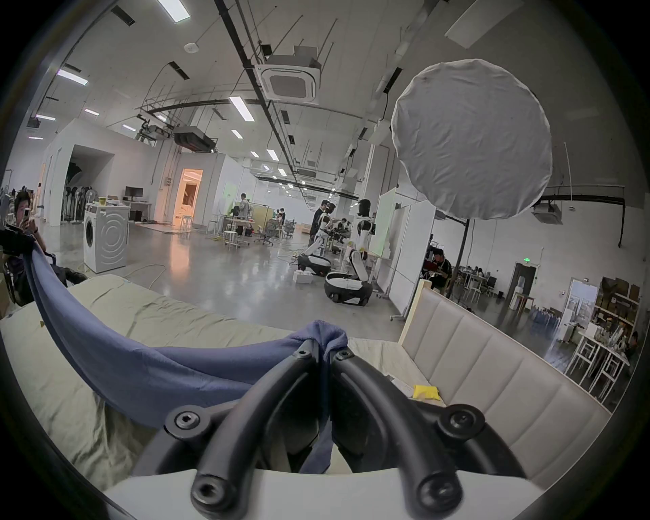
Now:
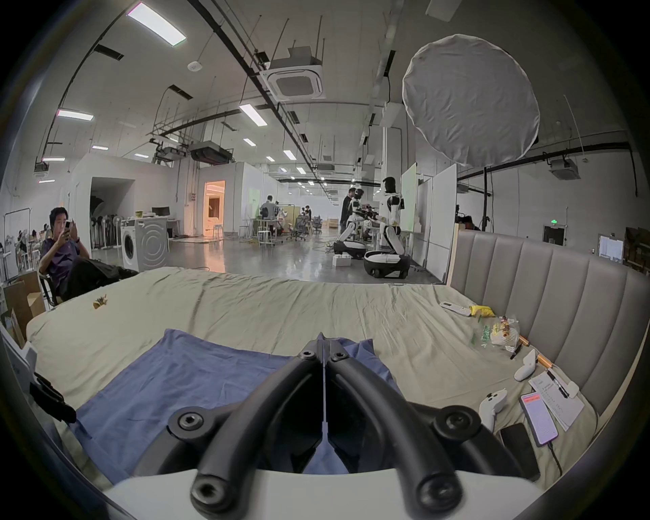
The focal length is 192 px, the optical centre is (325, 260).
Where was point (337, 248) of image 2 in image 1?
[301, 262]
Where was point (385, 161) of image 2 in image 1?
[367, 177]
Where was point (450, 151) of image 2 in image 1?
[433, 195]
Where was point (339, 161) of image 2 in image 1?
[322, 168]
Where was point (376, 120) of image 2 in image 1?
[367, 135]
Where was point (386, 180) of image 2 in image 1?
[361, 202]
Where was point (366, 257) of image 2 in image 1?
[327, 279]
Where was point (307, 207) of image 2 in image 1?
[281, 210]
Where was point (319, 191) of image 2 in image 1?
[298, 194]
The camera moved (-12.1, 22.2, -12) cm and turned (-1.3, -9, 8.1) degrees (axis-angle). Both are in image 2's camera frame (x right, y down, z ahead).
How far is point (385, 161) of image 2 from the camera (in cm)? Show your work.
Same point in image 1: (367, 177)
Lens distortion: too large to triangulate
Depth by eye ≈ 549.8 cm
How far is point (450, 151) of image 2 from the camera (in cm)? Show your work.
Same point in image 1: (433, 195)
Lens distortion: too large to triangulate
Depth by eye ≈ 92.6 cm
